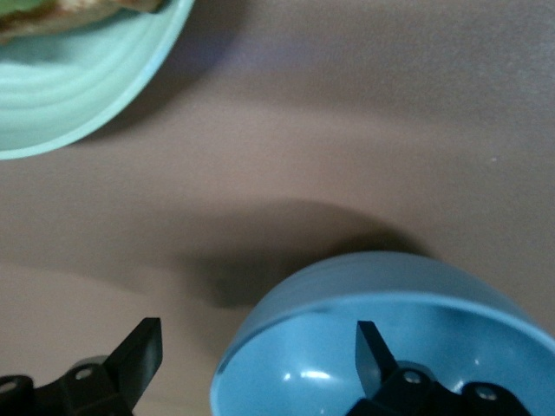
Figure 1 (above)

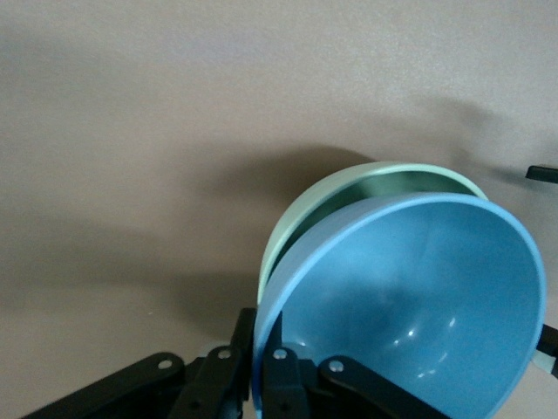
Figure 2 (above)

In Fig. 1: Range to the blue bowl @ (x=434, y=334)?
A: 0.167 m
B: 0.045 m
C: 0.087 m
A
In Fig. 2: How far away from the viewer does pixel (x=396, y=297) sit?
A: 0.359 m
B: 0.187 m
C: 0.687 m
B
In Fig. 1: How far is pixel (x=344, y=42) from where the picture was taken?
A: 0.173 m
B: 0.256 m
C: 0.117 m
C
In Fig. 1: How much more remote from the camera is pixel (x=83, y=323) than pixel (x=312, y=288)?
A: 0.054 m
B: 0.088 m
B
